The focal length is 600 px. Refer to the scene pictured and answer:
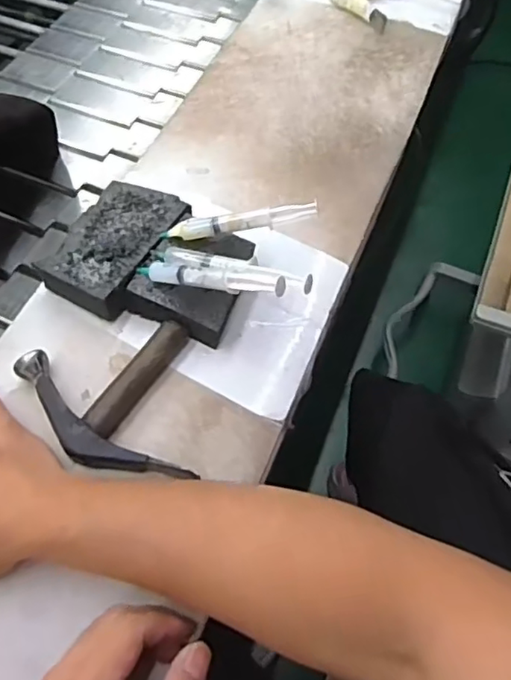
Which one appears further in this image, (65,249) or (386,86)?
(386,86)

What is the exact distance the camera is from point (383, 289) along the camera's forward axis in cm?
143.0

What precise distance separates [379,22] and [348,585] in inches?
26.93

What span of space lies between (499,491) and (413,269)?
36.27 inches

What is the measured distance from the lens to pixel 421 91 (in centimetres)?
69.1

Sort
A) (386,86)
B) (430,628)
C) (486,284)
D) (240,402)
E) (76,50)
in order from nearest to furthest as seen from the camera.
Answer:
(430,628) < (240,402) < (386,86) < (76,50) < (486,284)

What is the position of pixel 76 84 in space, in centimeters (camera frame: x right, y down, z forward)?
(-24.2, -34.6, 75.8)

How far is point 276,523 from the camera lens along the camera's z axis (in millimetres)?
339

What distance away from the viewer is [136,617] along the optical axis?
1.180 ft

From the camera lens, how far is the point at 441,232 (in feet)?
5.075

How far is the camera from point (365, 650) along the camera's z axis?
0.321 m

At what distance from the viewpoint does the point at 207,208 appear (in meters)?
0.584

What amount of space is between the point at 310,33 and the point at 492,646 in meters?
0.694

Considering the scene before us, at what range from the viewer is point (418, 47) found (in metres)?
0.725

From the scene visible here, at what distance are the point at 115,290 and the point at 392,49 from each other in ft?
1.602

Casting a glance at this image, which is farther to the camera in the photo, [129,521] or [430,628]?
[129,521]

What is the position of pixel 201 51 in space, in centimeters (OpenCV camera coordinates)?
(-7.6, -41.1, 80.4)

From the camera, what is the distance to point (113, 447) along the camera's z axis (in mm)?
443

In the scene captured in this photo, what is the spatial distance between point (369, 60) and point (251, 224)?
350 millimetres

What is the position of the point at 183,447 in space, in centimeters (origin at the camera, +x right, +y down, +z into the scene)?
(-5.6, 8.2, 46.8)

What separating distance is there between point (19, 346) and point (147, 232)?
0.495 ft

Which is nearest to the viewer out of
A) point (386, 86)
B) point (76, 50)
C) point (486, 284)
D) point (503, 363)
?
point (386, 86)

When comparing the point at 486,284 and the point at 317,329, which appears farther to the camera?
the point at 486,284
